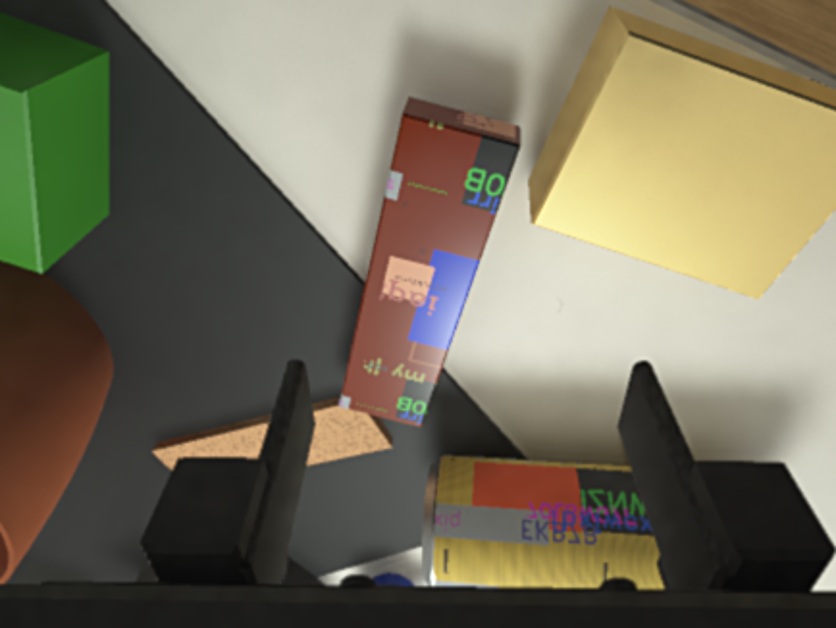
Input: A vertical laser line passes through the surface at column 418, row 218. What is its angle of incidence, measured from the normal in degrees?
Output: 0
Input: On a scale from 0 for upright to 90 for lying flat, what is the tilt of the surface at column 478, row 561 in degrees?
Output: 60
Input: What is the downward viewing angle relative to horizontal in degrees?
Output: 50
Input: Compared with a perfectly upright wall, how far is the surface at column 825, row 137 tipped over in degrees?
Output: 90
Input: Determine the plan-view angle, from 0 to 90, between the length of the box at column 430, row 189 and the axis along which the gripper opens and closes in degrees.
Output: 76
